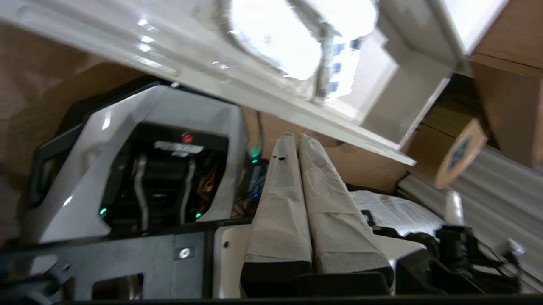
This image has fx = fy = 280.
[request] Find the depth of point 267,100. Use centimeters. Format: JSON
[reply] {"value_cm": 34.2}
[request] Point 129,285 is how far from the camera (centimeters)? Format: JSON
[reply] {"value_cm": 34.0}
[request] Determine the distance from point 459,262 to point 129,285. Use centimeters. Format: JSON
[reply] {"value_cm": 53.8}
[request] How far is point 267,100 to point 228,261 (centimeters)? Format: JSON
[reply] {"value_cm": 25.3}
